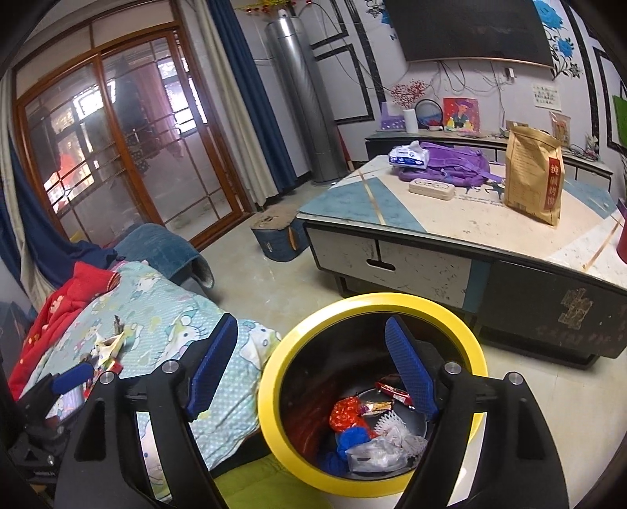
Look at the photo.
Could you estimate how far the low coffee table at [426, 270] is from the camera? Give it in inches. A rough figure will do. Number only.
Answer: 25
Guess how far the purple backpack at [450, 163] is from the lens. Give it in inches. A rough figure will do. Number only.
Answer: 30
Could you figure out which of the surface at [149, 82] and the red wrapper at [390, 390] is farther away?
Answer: surface at [149, 82]
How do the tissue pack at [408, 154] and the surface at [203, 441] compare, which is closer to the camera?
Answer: surface at [203, 441]
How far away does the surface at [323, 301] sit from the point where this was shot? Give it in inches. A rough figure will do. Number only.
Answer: 42
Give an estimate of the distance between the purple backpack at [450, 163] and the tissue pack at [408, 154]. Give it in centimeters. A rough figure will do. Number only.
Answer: 17
